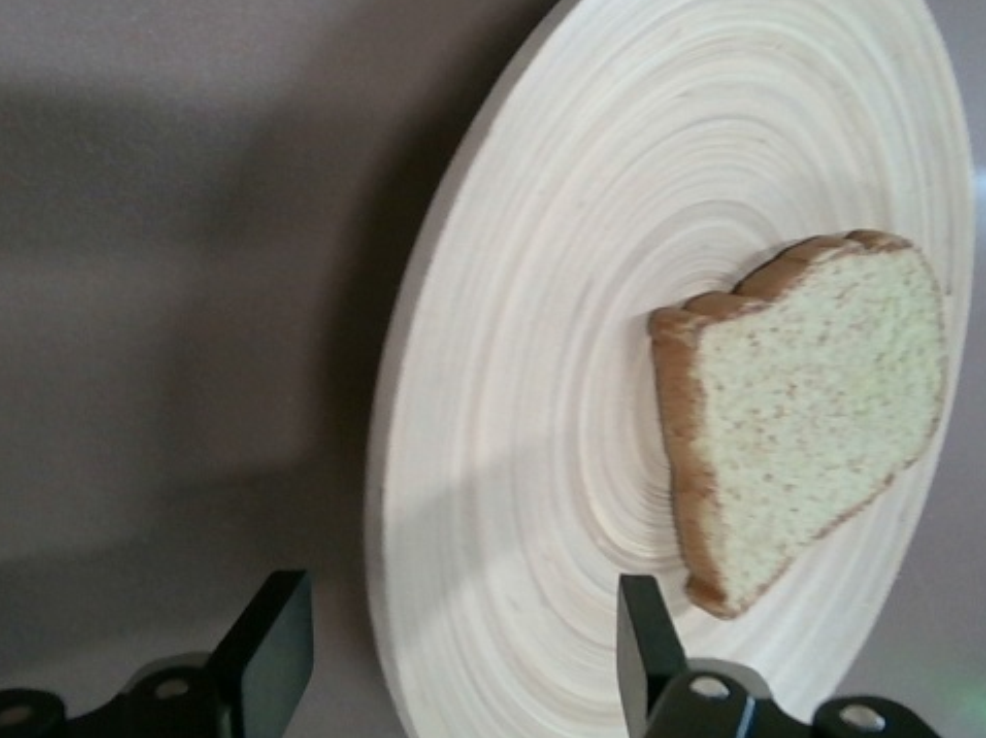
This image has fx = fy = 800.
Q: If the robot picked up the plate at pixel [737, 93], which way would it have to carry it in the image to reach the bread at pixel [801, 380], down or up?
A: Down
Q: left or right: gripper position relative to the plate at pixel [737, 93] in the image?
A: Left
Q: Is the bread at pixel [801, 380] to the right of the tool center point of the end effector? Return a boolean.
A: True
